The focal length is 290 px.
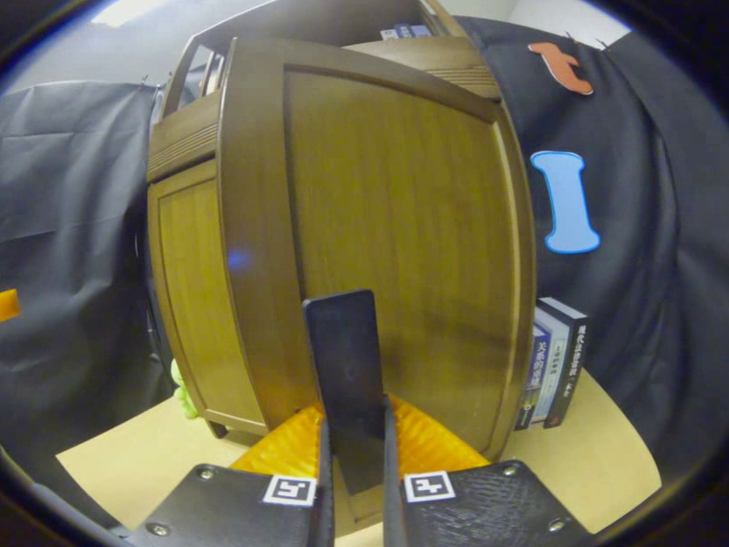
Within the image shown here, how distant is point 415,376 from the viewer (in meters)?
0.155

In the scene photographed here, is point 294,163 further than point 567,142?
No

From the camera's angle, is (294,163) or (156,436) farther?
(156,436)

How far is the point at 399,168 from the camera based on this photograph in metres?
0.146

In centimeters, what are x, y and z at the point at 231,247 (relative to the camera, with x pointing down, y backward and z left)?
(-1.3, -10.7, 5.5)

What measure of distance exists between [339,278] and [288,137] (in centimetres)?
8.5

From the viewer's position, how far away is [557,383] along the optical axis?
21.8 centimetres

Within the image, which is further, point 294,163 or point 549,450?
point 549,450

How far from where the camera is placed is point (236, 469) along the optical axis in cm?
6.4

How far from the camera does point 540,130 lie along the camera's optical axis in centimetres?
42.4

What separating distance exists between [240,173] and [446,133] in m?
0.127

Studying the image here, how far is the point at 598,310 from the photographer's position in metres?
0.411

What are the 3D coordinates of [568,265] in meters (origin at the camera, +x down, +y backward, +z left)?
(-0.023, -0.434, -0.388)

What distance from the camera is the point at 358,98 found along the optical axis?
133 mm

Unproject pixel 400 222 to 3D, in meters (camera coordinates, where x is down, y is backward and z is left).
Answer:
(-0.031, -0.148, -0.019)

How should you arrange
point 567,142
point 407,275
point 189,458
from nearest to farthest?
point 407,275, point 189,458, point 567,142

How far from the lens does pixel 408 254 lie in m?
0.151

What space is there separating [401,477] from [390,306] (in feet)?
0.317

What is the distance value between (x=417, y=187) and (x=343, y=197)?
0.144 ft

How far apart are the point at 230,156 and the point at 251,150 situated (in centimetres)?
1.0

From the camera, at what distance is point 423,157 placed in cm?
15.0

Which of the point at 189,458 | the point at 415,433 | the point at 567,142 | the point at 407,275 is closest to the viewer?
the point at 415,433

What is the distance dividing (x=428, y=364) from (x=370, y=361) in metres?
0.059
